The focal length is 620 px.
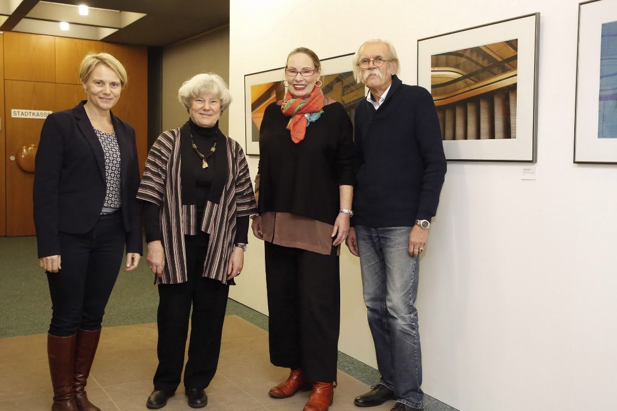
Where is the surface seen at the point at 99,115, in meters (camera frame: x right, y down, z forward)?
(-0.96, -0.42, 2.87)

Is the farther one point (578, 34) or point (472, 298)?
point (472, 298)

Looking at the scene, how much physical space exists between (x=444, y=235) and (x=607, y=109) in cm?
105

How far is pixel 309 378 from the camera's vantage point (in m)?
3.15

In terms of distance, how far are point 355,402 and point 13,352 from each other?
2247 mm

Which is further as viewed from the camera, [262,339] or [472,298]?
[262,339]

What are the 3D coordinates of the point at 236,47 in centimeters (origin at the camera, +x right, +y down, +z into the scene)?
(-63, -139, 549)

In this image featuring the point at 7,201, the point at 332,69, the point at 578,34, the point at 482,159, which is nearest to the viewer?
the point at 578,34

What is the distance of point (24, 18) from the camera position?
337 inches

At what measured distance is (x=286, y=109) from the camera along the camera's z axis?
10.00 ft

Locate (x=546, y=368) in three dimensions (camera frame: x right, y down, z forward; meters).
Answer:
(1.05, 0.72, 2.75)

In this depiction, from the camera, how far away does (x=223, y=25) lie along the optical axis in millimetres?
8208

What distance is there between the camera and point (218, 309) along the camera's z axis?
10.4 ft

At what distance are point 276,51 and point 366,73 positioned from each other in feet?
6.70

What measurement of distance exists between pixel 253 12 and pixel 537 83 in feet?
10.0

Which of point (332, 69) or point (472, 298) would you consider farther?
point (332, 69)

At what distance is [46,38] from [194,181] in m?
7.67

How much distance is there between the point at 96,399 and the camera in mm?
3222

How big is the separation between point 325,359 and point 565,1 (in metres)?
1.97

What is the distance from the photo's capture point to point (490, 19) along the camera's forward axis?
2952mm

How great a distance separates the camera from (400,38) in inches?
138

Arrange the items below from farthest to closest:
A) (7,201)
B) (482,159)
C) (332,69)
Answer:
(7,201) > (332,69) > (482,159)

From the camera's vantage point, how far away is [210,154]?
3.03 m
